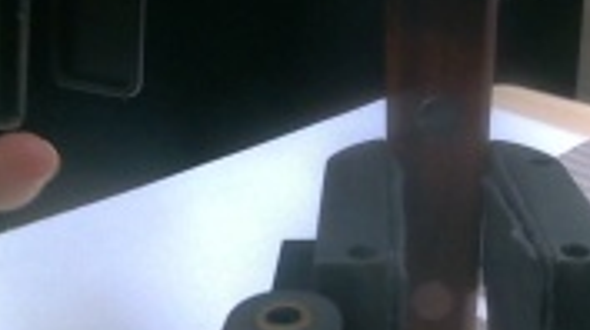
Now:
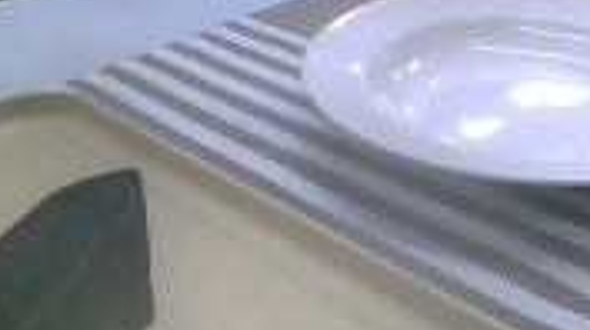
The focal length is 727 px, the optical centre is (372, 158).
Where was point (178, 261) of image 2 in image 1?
out of view
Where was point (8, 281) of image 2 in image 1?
on the gripper
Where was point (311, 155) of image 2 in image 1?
out of view
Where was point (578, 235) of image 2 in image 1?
out of view
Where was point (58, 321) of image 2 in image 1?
on the gripper
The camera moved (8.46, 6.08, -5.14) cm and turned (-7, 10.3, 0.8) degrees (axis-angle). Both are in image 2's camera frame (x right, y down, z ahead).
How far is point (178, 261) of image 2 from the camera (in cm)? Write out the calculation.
Same point in image 1: out of view, so can't triangulate
Estimated depth: about 26.6 cm
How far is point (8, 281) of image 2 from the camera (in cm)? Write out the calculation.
Same point in image 1: it moves with the camera, so can't triangulate
Estimated depth: about 6.8 cm
